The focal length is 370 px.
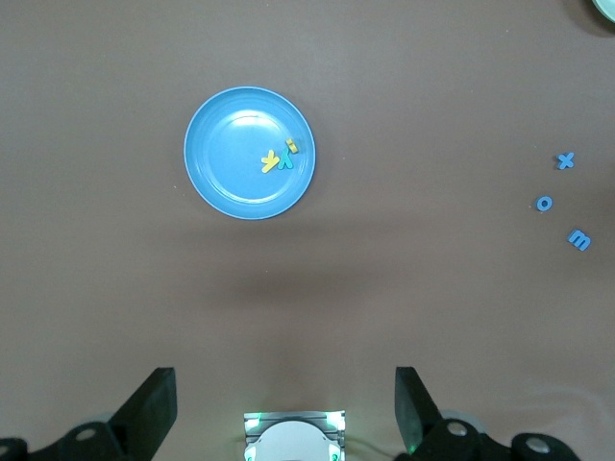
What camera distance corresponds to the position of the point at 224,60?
21.64 inches

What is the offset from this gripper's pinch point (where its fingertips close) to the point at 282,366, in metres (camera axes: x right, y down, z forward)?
(-0.041, 0.181, 0.523)

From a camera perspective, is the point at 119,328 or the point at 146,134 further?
the point at 119,328

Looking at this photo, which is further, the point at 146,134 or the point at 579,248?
the point at 579,248

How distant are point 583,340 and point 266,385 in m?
0.603

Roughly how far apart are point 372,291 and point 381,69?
362mm

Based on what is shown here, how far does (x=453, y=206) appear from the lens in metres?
0.620

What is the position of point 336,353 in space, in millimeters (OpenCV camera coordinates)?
(48, 219, 684)

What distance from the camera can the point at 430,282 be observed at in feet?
2.146

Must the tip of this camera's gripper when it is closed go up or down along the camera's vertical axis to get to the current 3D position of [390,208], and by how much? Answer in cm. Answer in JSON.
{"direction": "up", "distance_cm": 10.5}

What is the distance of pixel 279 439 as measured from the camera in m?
0.685

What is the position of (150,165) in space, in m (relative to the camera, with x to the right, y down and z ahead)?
(-0.253, -0.109, 0.585)

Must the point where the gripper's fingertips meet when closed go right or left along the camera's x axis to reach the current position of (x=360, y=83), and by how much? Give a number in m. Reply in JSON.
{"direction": "right", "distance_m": 0.087}

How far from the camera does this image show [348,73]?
56.0cm

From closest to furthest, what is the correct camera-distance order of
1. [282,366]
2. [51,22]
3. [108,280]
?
[51,22] → [108,280] → [282,366]

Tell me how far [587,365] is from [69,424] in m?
0.999

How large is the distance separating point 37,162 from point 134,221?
0.168m

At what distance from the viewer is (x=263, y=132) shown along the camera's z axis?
22.54 inches

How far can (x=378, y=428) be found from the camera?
2.398 feet

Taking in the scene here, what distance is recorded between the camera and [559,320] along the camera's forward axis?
2.239 feet

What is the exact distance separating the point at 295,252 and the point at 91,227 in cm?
33.8

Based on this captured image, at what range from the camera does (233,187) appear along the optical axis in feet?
1.943

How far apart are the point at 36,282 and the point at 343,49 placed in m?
0.633

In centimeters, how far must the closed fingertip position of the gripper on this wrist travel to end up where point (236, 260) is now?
48.1

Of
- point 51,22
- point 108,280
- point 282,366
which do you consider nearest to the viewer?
point 51,22

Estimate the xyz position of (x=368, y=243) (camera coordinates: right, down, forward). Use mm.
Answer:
(98, 15, 631)
